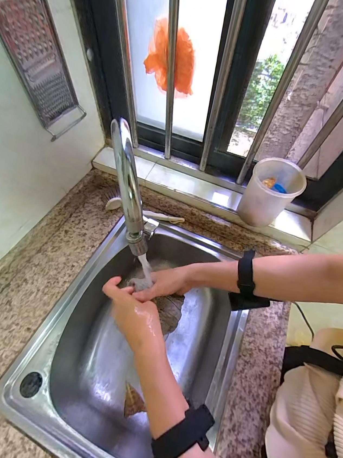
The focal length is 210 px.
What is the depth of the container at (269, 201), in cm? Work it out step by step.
Opposite edges: (241, 219), (296, 164)
True span: about 17.0 cm
Span in the image = sqrt((296 - 241)^2 + (219 - 164)^2) = 78 px
Depth = focal length * true span / span in the image = 210 * 17.0 / 78 = 45.8 cm
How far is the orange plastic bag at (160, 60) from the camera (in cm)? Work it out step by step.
Opposite edges: (165, 17), (165, 92)
True span: about 14.6 cm
Span in the image = 92 - 17 = 75 px
Depth = focal length * true span / span in the image = 210 * 14.6 / 75 = 40.9 cm
